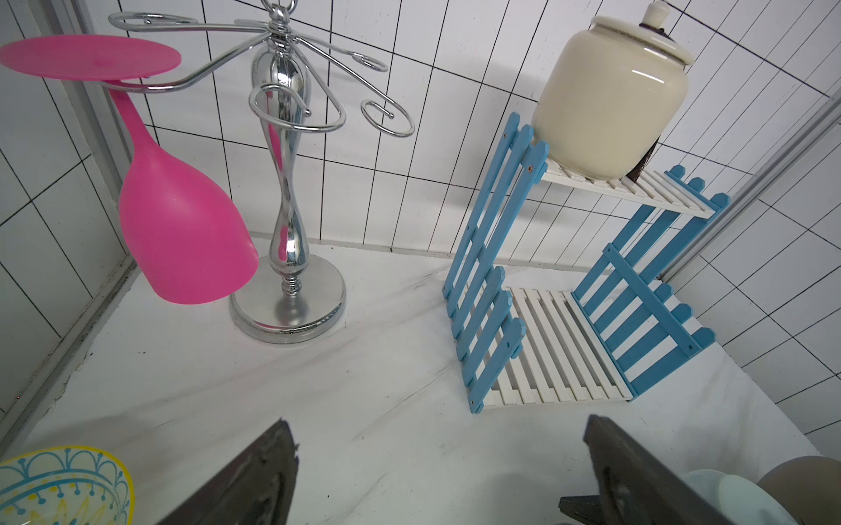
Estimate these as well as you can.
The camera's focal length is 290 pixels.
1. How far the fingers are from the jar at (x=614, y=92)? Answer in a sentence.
The separation between the fingertips and the jar at (x=614, y=92) measures 11.7 inches.
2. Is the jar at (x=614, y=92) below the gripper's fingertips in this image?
No.
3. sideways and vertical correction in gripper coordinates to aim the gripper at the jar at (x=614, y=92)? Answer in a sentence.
To center the jar at (x=614, y=92) on the tool axis, the gripper moves 6.3 inches right and 3.8 inches up.
